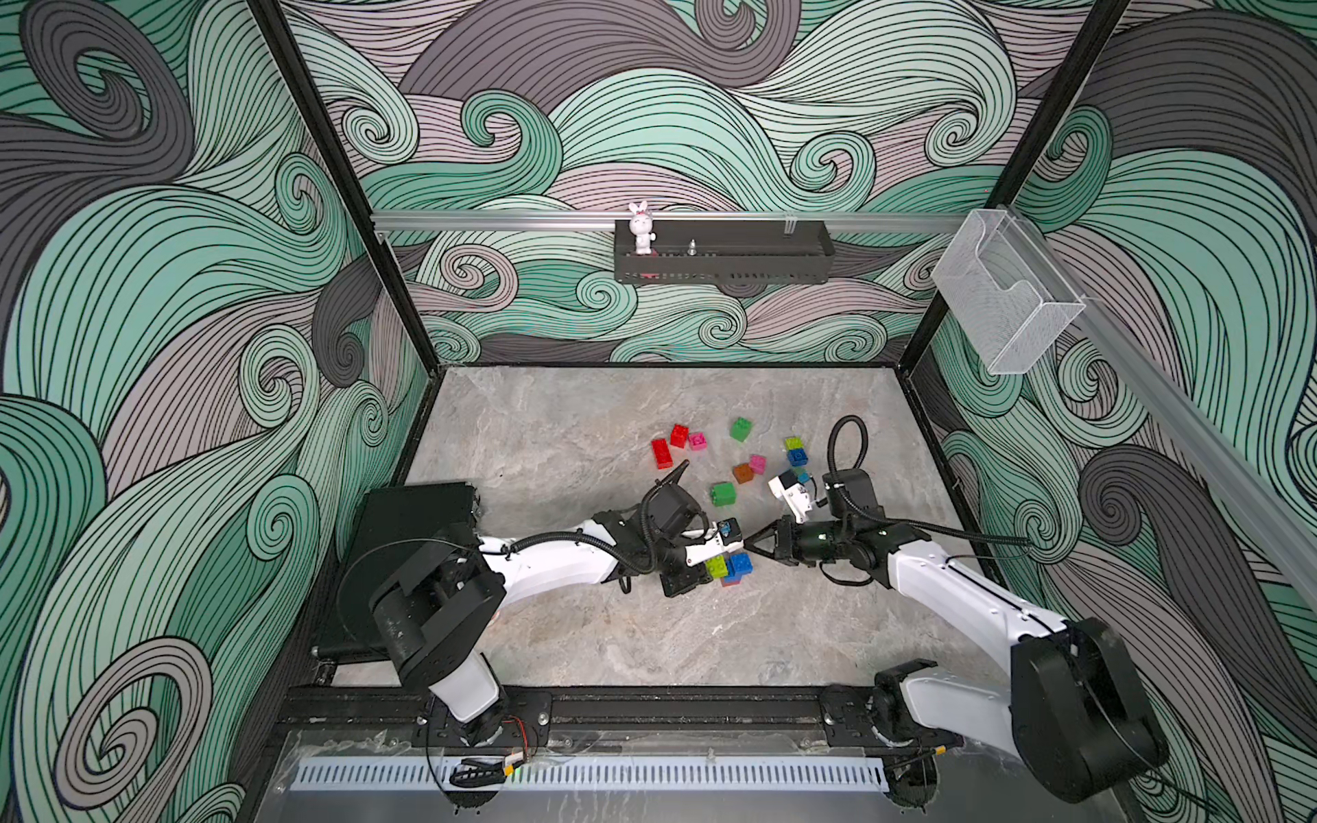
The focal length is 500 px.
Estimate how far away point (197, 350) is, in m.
0.624
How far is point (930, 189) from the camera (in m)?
0.941
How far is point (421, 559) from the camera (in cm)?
47.2
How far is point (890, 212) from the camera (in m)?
0.971
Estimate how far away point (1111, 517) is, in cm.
73.2
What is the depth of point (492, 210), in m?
0.970
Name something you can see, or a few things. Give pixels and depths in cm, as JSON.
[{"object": "white rabbit figurine", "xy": [641, 221], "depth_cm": 90.6}, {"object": "white slotted cable duct", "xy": [313, 773], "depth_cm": 71.1}]
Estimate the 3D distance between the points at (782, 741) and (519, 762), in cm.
37.9
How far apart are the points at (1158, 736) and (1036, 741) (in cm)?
8.8
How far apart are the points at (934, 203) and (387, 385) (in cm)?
117.7
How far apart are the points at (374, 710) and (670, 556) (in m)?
0.512
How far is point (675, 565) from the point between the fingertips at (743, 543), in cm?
14.9
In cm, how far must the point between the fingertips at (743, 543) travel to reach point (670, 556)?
16.2
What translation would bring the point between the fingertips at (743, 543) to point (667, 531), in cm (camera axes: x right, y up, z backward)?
-13.2, 5.6, 14.0
